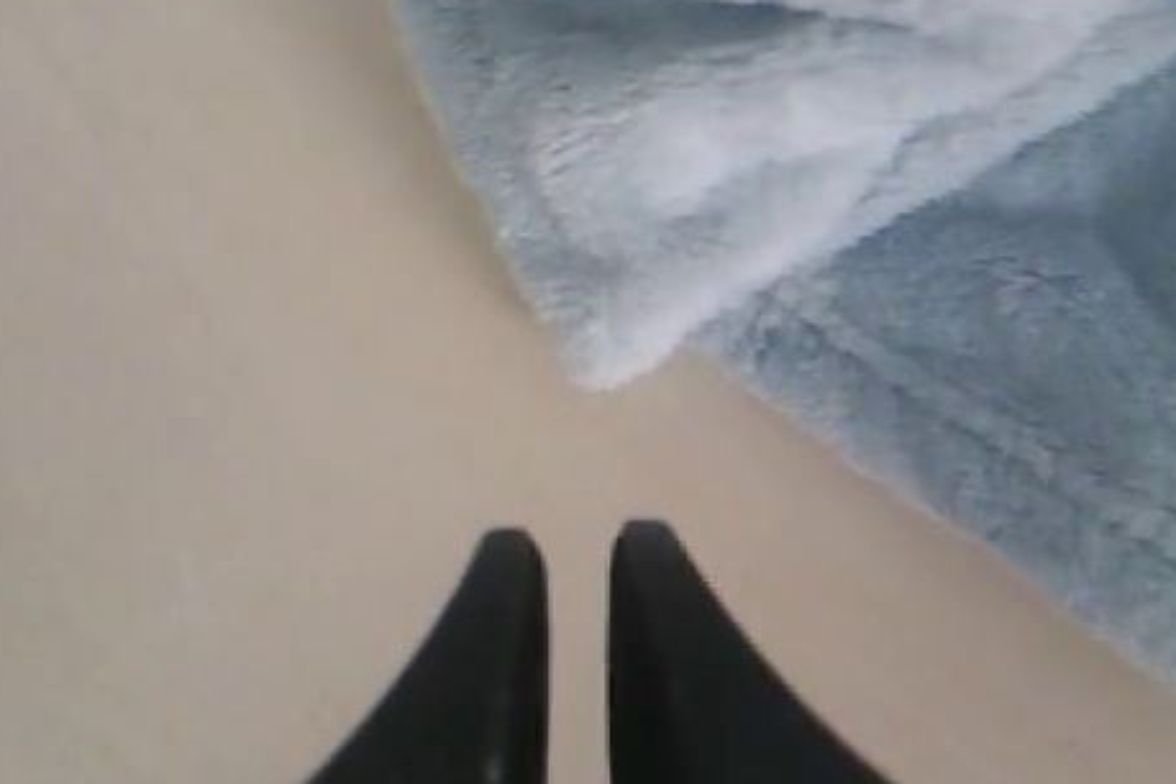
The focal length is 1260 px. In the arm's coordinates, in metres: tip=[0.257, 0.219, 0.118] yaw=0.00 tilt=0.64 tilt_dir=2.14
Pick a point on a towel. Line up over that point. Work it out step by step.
Towel: pixel (987, 183)
Spot straight below the gripper: (800, 564)
Gap right in the picture ≈ 0.036 m
Gap up in the picture ≈ 0.066 m
Picture right, in the arm's axes = (cos(yaw), sin(yaw)) = (cos(0.00), sin(0.00)) = (1.000, 0.000)
Picture up, in the arm's axes = (-sin(yaw), cos(yaw)) = (0.000, 1.000)
Move = gap right × picture right + gap up × picture up = 0.036 × (1.000, 0.000) + 0.066 × (0.000, 1.000) = (0.036, 0.066) m
New position = tip + move = (0.257, 0.219) + (0.036, 0.066) = (0.293, 0.285) m
Distance to move = √(0.036² + 0.066²) = 0.075 m
Lined up before moving (within 0.02 m)? 0.075 ≥ 0.02, so no
